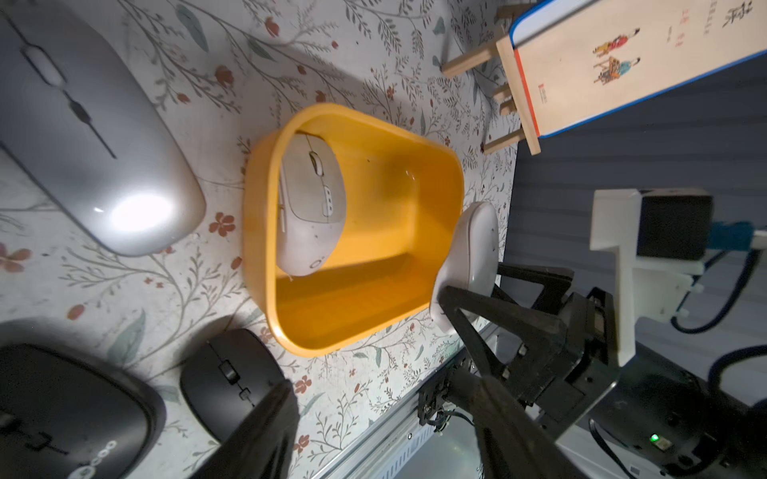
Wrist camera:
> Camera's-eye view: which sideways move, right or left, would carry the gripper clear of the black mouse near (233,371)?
Right
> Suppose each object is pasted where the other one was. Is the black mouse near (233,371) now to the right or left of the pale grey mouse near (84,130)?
Left
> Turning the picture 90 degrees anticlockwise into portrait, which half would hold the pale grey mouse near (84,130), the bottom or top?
Bottom
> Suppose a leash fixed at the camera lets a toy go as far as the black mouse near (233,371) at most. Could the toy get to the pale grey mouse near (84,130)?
Yes
